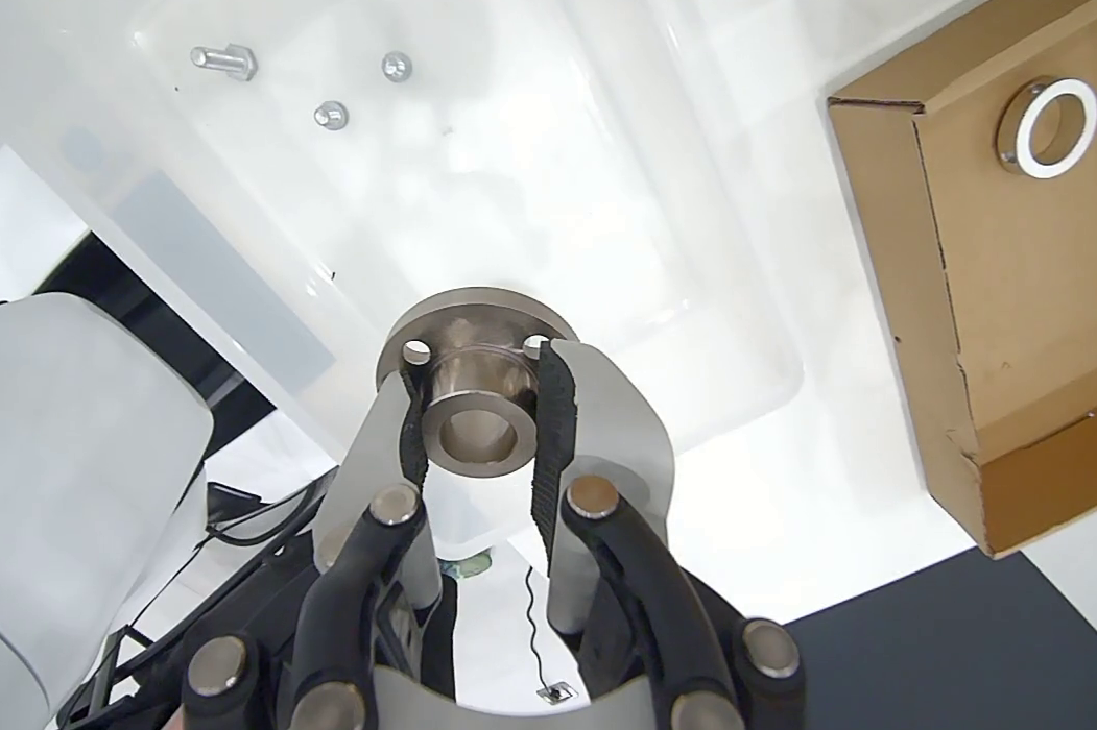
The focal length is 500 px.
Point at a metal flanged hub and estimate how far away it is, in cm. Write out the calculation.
Position in the image: (473, 339)
Edges: (436, 463), (499, 289)
Size in pixels = sqrt((499 - 436)^2 + (463 - 289)^2) = 185 px
True size ≈ 4.8 cm
Distance = focal length * true size / size in pixels = 500 * 4.8 / 185 = 13.0 cm
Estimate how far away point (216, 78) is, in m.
0.228
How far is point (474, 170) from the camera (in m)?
0.253
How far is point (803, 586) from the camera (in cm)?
43.0
